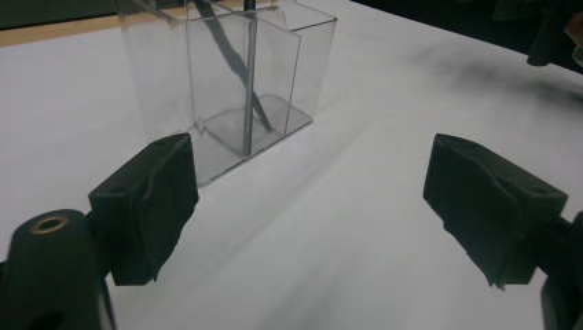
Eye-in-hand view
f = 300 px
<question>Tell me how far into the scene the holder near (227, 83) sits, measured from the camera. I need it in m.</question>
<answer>Maybe 0.159 m.</answer>
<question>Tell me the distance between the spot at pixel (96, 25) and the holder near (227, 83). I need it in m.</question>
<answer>Just about 0.373 m.</answer>
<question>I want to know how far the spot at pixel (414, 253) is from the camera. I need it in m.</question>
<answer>0.175 m from the camera.</answer>
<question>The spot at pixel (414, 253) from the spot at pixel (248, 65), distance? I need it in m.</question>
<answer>Roughly 0.144 m.</answer>
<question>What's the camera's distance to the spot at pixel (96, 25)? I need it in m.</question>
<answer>Roughly 0.408 m from the viewpoint.</answer>
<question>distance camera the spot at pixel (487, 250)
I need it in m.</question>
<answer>Depth: 0.075 m.</answer>
